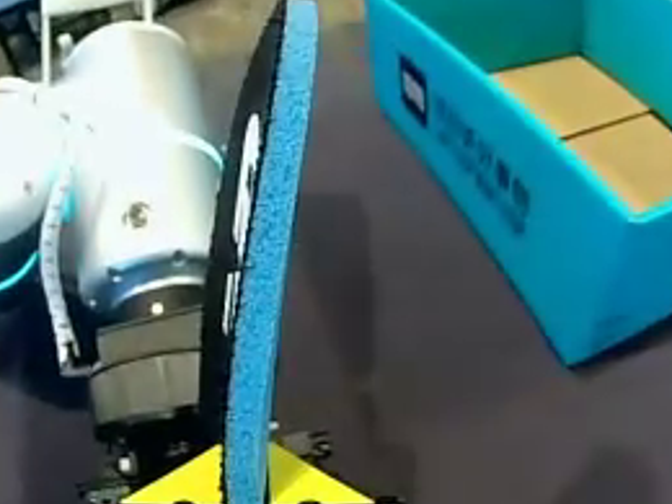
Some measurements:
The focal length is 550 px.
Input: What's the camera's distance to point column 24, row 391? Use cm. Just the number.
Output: 37.3
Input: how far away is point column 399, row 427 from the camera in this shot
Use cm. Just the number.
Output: 33.5
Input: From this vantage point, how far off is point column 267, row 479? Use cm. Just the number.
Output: 9.6
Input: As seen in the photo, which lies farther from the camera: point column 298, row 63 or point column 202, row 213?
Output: point column 202, row 213
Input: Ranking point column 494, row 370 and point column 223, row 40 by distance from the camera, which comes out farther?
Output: point column 223, row 40
